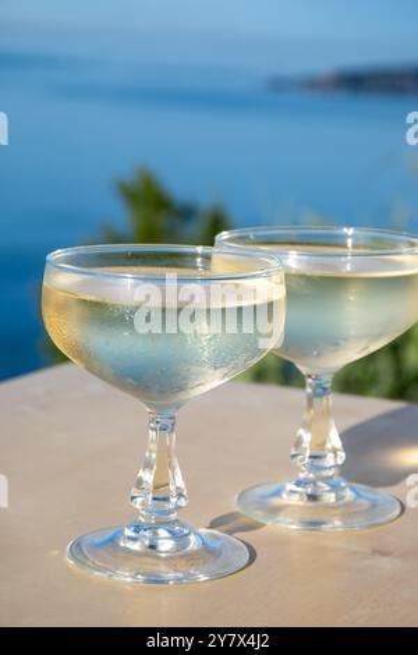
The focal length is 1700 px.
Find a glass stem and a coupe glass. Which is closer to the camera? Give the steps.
Glass stem: at (318, 438), depth ~ 74.3 cm
Coupe glass: at (165, 368), depth ~ 62.2 cm
Depths: 62.2 < 74.3
Answer: coupe glass
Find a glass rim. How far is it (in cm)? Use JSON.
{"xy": [163, 247], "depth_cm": 67.9}
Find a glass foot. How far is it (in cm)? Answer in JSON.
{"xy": [158, 553], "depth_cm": 65.2}
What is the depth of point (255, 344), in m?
0.640
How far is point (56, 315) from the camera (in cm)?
64.0
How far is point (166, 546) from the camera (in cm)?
65.7
